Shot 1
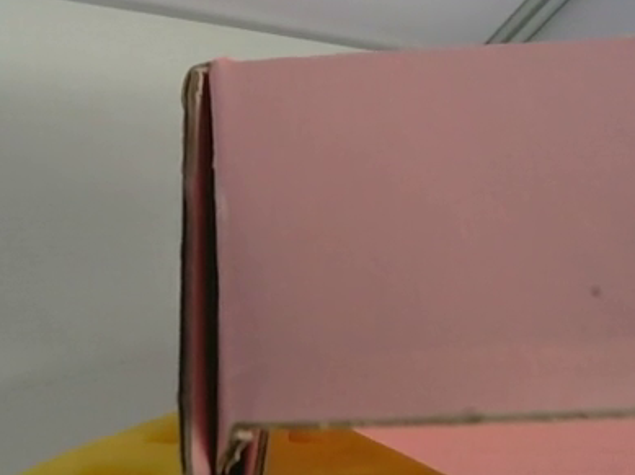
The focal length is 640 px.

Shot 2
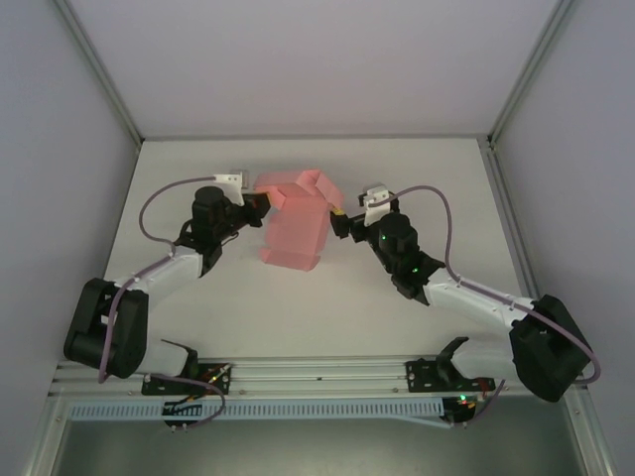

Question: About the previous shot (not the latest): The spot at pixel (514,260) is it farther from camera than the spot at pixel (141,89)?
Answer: No

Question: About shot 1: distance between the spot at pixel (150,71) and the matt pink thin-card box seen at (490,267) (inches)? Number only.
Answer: 15.7

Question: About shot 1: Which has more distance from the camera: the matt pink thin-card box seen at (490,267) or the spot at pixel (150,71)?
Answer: spot at pixel (150,71)

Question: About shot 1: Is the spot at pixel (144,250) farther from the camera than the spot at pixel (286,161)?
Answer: Yes

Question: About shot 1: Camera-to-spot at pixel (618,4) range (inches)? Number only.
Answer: 27.5

